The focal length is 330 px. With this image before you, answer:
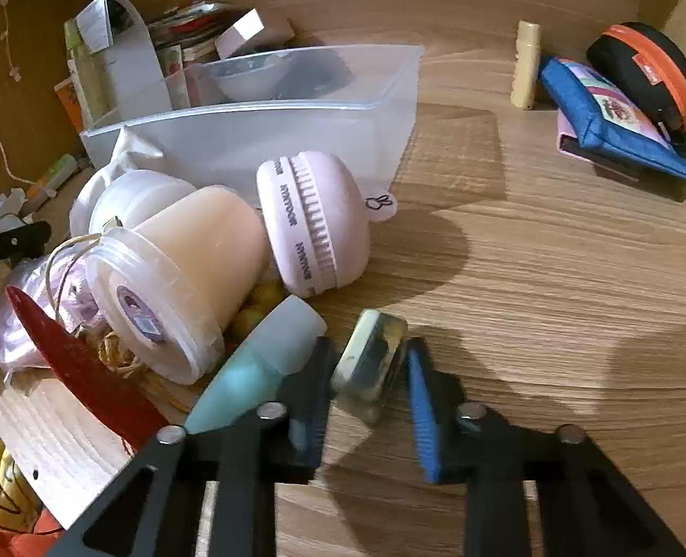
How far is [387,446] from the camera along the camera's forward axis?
0.106 meters

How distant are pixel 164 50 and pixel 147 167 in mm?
244

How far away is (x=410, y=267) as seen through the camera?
161 millimetres

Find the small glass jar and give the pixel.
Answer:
(371, 364)

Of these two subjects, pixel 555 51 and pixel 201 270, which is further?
pixel 555 51

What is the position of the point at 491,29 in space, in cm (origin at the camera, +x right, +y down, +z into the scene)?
(16.3, -28.2, 26.8)

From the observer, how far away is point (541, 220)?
173 millimetres

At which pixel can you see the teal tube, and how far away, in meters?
(258, 366), 0.103 meters

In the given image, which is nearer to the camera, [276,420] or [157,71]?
[276,420]

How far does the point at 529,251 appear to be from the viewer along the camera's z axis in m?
0.158

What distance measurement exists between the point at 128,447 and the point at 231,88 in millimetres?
339

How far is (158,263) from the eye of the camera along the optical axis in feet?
0.306

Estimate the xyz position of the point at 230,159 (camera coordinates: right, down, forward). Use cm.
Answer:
(-6.8, -6.9, 17.9)

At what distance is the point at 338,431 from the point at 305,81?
11.48 inches

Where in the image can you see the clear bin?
(286, 134)

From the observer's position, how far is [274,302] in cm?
13.8

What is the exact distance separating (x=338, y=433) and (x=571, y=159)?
26.9 centimetres

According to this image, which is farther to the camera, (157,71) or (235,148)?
(157,71)

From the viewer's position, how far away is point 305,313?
0.119 meters

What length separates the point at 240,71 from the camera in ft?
0.918
